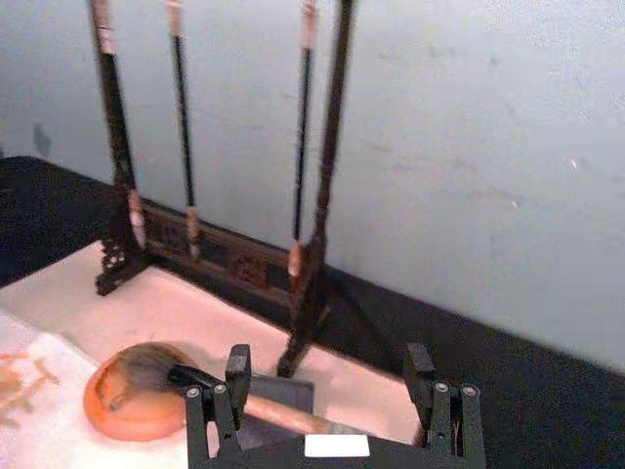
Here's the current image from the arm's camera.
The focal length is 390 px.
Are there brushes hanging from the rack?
Yes, there are brushes hanging from the rack.

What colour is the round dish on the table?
The round dish is orange.

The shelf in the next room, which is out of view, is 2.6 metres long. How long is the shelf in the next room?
The shelf in the next room is 2.6 metres long.

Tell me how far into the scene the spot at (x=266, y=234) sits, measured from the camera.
Roughly 58.9 centimeters from the viewpoint.

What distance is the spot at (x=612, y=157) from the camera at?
About 33.9 centimeters.

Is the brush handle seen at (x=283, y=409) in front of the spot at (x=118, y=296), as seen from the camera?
yes

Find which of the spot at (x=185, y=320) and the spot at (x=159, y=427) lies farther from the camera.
The more distant is the spot at (x=185, y=320).

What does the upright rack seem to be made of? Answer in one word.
Wood

